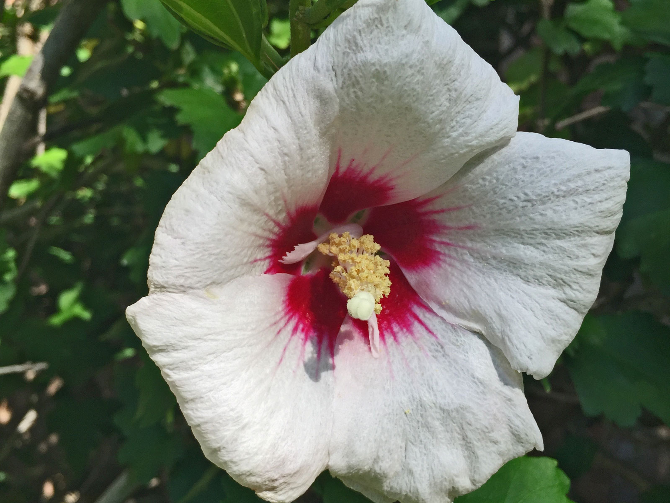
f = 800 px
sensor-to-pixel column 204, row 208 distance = 139mm
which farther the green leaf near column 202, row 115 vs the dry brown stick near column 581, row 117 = the dry brown stick
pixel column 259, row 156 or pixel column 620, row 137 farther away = pixel column 620, row 137
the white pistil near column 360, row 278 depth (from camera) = 168mm
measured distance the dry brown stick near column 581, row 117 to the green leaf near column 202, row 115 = 111mm
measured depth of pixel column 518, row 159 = 156mm
